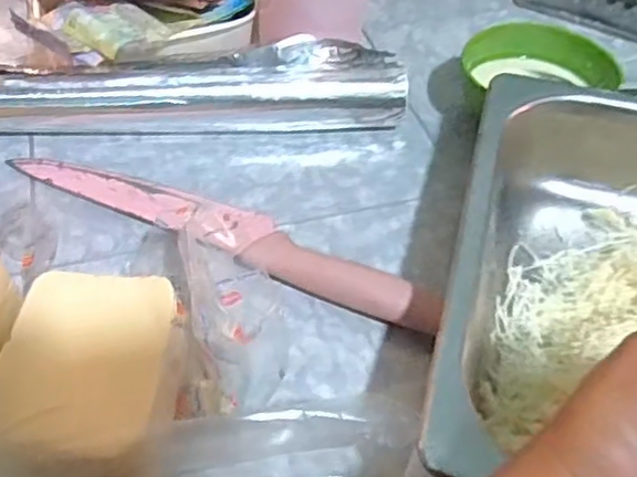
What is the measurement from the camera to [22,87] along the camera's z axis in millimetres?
434

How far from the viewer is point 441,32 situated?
0.58 m

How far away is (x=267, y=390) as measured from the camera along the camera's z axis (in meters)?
0.36

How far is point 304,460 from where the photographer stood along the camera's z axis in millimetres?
346

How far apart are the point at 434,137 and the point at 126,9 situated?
9.28 inches

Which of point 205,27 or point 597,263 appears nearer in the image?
point 597,263

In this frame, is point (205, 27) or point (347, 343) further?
point (205, 27)

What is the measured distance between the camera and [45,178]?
0.43 metres

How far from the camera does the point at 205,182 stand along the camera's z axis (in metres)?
0.44

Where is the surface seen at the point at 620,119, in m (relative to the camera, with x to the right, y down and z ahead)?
(0.167, -0.072, 0.443)

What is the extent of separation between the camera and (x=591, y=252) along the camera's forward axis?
1.436 ft

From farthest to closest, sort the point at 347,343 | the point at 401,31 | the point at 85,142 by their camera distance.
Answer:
1. the point at 401,31
2. the point at 85,142
3. the point at 347,343

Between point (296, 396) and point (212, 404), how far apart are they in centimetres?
4.4

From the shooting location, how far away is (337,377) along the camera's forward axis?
0.37 metres

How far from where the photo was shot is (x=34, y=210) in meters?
0.41

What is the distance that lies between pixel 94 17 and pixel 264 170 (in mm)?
162

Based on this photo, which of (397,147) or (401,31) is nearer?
(397,147)

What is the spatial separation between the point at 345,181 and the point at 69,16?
8.94 inches

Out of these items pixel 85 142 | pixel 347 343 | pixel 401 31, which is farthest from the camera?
pixel 401 31

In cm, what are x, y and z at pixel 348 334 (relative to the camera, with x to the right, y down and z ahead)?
(1.2, 5.0, 39.2)

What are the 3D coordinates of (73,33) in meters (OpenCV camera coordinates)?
(-0.171, -0.144, 0.445)

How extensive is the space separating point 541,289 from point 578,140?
0.310ft

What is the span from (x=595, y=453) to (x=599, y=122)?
0.26 meters
